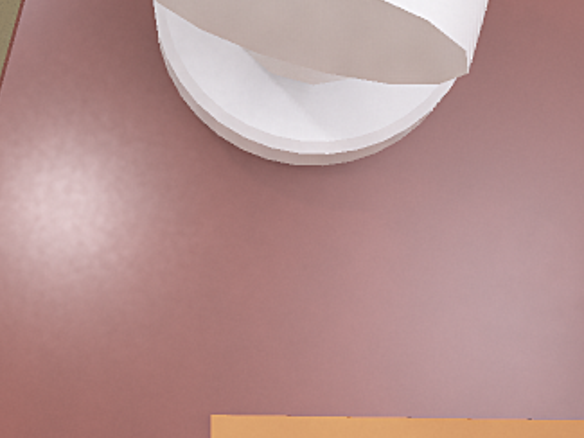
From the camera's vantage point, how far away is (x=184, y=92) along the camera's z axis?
20.56 inches

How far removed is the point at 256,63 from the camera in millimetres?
509

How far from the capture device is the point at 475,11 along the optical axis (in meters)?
0.359

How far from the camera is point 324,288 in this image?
53.6 centimetres

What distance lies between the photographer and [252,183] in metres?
0.539

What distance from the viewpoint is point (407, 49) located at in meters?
0.372

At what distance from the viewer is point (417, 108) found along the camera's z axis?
1.678 feet

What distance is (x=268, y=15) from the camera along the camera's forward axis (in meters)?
0.377

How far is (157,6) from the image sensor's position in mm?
513
